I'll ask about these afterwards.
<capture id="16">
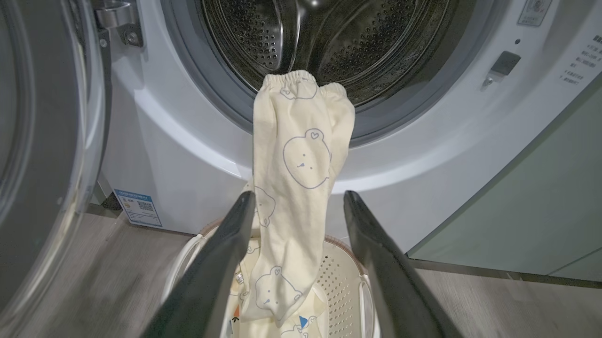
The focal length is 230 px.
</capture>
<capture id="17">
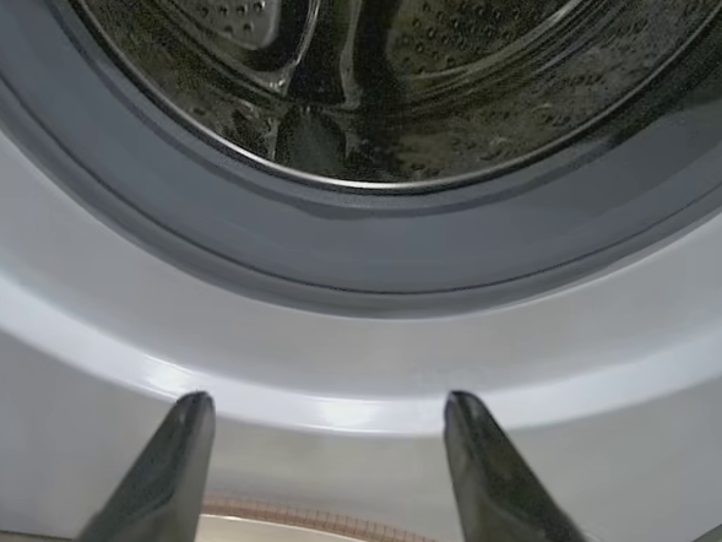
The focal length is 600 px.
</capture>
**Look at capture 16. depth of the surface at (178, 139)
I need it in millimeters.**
315 millimeters

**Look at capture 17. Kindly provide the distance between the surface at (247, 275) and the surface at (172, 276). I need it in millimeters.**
35 millimeters

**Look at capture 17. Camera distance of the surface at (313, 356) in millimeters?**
307 millimeters

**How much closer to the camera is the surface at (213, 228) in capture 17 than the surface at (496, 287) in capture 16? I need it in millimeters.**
334 millimeters

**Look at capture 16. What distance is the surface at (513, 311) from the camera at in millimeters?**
552 millimeters

